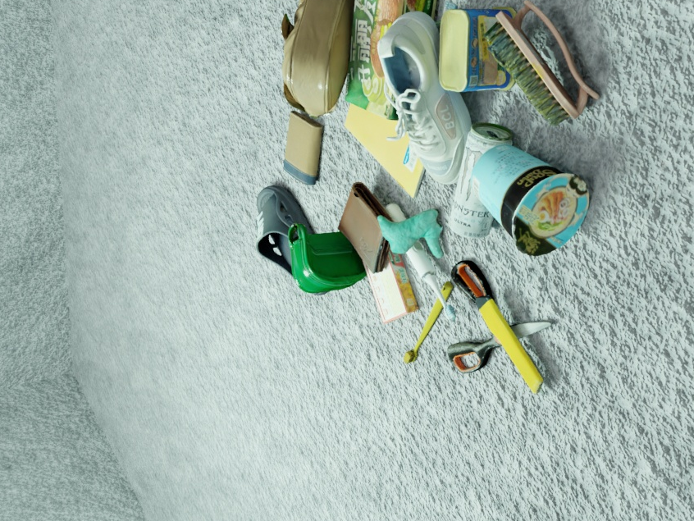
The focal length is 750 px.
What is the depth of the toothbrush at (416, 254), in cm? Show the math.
Edge pixels: (387, 205), (454, 318)
Physical size across the view ≈ 20.0 cm
Size in pixels = √((454 − 387)² + (318 − 205)²) = 131 px
Distance from the camera = focal length × physical size / size in pixels = 750 × 20.0 / 131 = 114.5 cm
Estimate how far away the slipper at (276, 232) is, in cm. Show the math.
Edge pixels: (285, 187), (285, 270)
Physical size across the view ≈ 15.9 cm
Size in pixels = 270 − 187 = 83 px
Distance from the camera = focal length × physical size / size in pixels = 750 × 15.9 / 83 = 143.7 cm
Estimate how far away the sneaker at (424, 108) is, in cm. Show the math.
Edge pixels: (394, 21), (453, 182)
Physical size across the view ≈ 22.3 cm
Size in pixels = √((453 − 394)² + (182 − 21)²) = 171 px
Distance from the camera = focal length × physical size / size in pixels = 750 × 22.3 / 171 = 97.8 cm
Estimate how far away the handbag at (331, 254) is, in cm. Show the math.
Edge pixels: (291, 268), (365, 268)
Physical size across the view ≈ 12.5 cm
Size in pixels = 365 − 291 = 74 px
Distance from the camera = focal length × physical size / size in pixels = 750 × 12.5 / 74 = 126.7 cm
